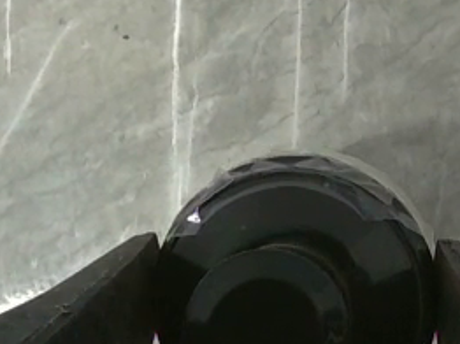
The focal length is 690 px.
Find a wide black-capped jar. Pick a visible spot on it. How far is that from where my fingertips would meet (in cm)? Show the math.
Where the fingertips would meet: at (293, 254), depth ≈ 14.9 cm
Wide black-capped jar: at (295, 325), depth ≈ 11.9 cm
Forward = object depth − fingertip depth = 11.9 − 14.9 = -3.0 cm
Right of the fingertips ≈ 0.1 cm
Down from the fingertips ≈ 0.9 cm
Straight-line distance = √(forward² + right² + down²) = √((-3.0)² + 0.1² + 0.9²) = 3.1 cm
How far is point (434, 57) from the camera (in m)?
0.24
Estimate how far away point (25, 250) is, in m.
0.25
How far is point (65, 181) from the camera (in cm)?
25.2
